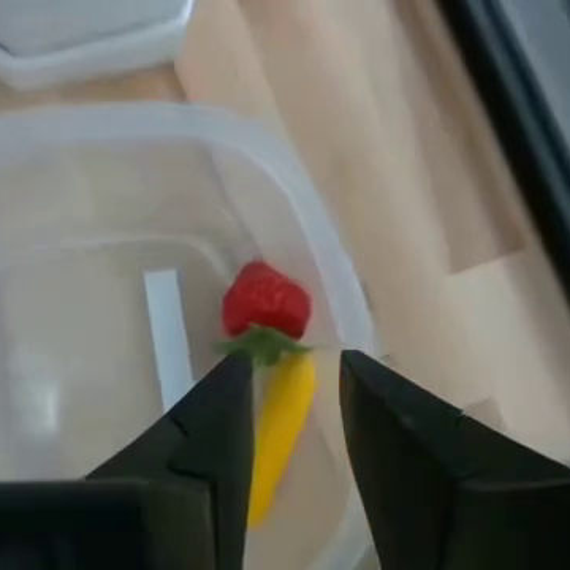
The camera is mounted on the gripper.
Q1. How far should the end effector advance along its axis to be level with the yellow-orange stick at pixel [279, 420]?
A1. 2.0 inches

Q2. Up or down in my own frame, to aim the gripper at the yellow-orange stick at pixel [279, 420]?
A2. down

